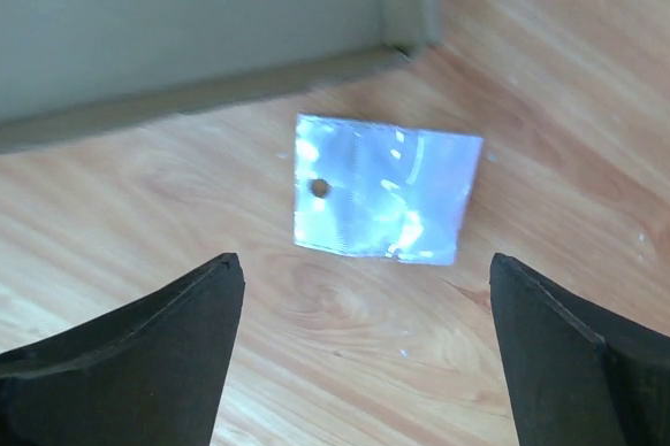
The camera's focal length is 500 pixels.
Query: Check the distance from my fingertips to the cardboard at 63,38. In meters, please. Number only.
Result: 0.124
